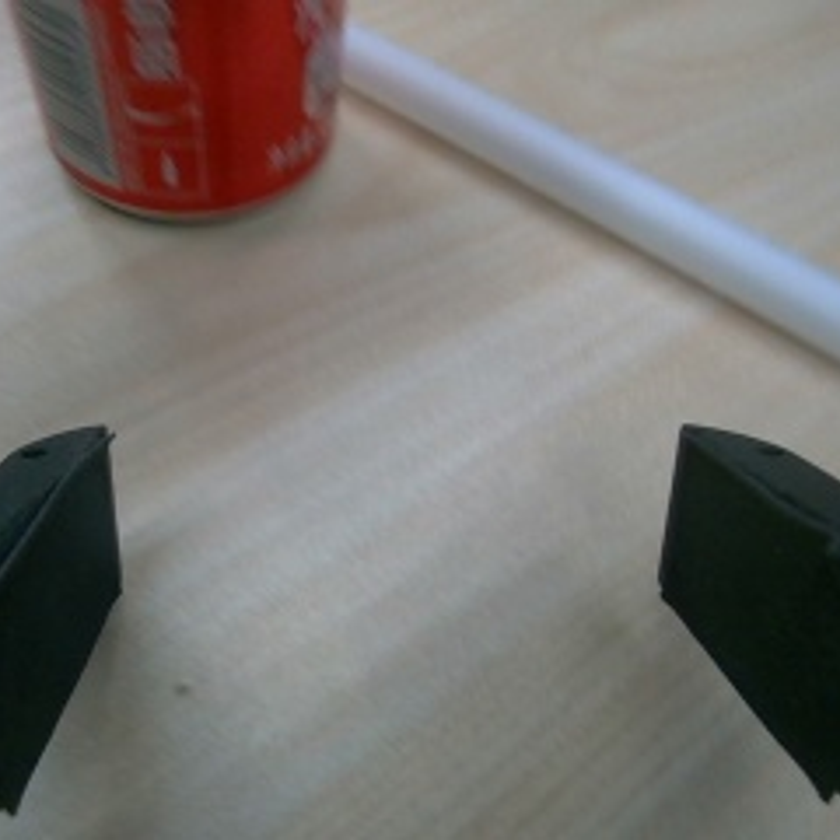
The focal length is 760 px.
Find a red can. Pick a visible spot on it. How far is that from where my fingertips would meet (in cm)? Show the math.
Where the fingertips would meet: pixel (400, 470), depth ≈ 11.4 cm
Red can: pixel (190, 85), depth ≈ 11.7 cm
Ahead = object depth − fingertip depth = 11.7 − 11.4 = 0.3 cm
Right of the fingertips ≈ -3.2 cm
Down from the fingertips ≈ -5.9 cm
Total distance = √(ahead² + right² + down²) = √(0.3² + (-3.2)² + (-5.9)²) = 6.7 cm
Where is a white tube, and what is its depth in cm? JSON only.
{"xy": [803, 299], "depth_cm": 14.0}
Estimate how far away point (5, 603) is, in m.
0.065
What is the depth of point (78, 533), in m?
0.080
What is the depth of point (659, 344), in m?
0.138
